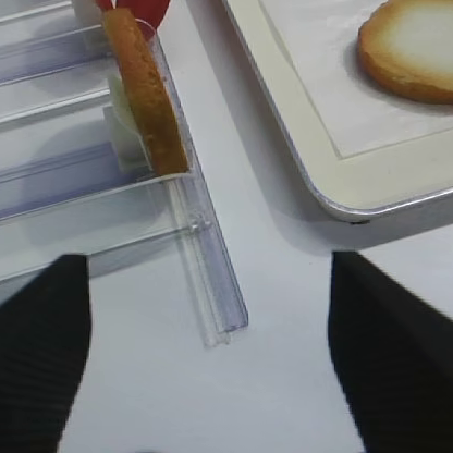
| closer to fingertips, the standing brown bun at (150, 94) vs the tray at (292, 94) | The standing brown bun. |
